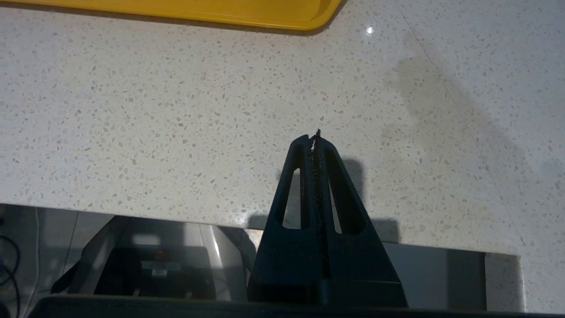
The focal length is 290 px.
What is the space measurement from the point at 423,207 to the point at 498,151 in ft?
0.281

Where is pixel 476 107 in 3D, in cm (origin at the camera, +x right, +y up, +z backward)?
(17.1, 4.6, -24.7)

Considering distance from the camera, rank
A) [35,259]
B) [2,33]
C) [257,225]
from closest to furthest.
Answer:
1. [257,225]
2. [2,33]
3. [35,259]

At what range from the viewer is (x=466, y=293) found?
23.7cm

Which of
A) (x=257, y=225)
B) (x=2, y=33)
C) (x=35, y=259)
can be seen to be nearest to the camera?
(x=257, y=225)

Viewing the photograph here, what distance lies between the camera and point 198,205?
0.739 ft

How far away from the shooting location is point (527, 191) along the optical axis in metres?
0.234

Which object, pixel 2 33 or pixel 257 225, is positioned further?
pixel 2 33

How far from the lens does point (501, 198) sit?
0.232 metres

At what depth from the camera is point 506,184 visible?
0.234 m

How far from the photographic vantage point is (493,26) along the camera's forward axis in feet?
0.867

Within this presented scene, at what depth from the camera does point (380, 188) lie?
0.231 metres

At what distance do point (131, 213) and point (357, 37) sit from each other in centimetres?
24.6

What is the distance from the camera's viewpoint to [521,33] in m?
0.264

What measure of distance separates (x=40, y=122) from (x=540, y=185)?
16.73 inches

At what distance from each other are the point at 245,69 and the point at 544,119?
26.9 cm

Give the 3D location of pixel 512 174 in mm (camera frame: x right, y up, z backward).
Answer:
(194, -12, -236)

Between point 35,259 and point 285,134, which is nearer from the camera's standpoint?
point 285,134

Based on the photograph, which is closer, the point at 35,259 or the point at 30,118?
the point at 30,118

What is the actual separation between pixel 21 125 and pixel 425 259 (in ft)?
1.177

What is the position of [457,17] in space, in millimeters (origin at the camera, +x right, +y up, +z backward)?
(166, 135, -265)

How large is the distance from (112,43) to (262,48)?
5.28 inches

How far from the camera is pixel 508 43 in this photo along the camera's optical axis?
0.856ft
